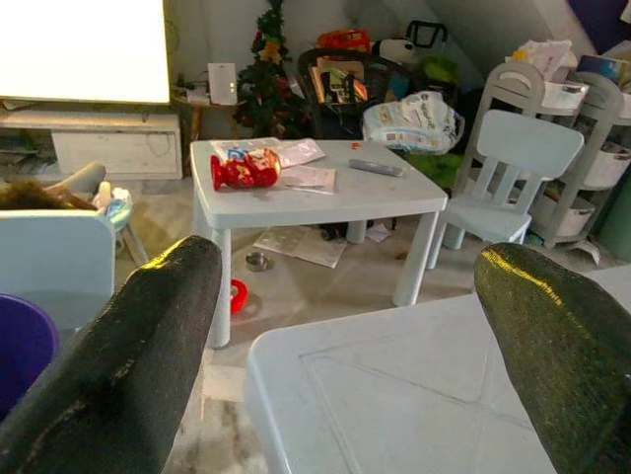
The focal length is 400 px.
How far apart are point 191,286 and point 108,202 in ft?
4.37

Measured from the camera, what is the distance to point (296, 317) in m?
1.30

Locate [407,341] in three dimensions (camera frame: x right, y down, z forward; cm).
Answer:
(6.8, 8.1, 28.8)

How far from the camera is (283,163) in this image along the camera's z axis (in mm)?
1207

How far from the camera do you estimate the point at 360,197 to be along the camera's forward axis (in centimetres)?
109.8

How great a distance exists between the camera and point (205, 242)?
0.321 ft

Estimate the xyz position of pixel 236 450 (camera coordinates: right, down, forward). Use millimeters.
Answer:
(-178, 509, 916)

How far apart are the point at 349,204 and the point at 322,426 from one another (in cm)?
85.4

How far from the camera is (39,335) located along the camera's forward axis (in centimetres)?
47.9

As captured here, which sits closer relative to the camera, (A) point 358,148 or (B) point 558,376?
(B) point 558,376

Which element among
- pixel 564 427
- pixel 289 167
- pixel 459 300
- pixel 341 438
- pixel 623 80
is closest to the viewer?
pixel 564 427

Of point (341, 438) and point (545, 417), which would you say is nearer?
point (545, 417)

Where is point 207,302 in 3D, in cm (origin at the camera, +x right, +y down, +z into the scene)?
(-2.4, 1.7, 9.2)

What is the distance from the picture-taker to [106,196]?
1293 millimetres

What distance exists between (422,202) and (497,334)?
1.08m

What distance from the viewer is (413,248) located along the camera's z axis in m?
1.28

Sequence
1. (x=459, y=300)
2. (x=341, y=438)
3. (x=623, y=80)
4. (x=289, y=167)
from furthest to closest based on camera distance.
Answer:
(x=623, y=80) > (x=289, y=167) > (x=459, y=300) > (x=341, y=438)

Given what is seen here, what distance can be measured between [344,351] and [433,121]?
1.56 meters

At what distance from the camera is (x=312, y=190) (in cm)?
109.5

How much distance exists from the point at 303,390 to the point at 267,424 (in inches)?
1.12

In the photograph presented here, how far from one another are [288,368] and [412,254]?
1.09 meters

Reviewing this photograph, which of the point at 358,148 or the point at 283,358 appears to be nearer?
the point at 283,358

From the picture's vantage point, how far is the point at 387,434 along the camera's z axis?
0.22 metres
